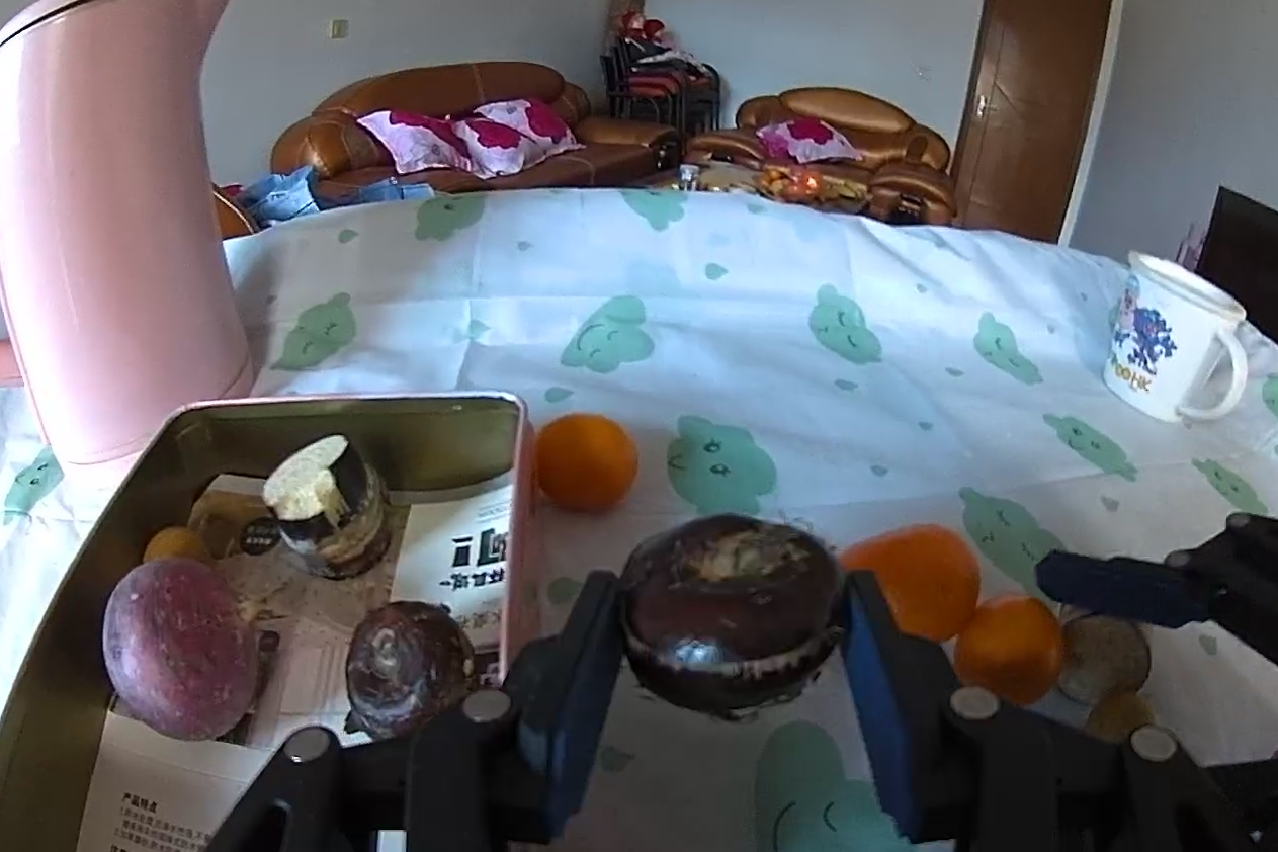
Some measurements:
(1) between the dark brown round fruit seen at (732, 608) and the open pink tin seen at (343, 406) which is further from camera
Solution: open pink tin
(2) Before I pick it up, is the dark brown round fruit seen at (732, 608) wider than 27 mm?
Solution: Yes.
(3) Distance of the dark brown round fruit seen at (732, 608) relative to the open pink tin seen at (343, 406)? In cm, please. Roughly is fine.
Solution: 17
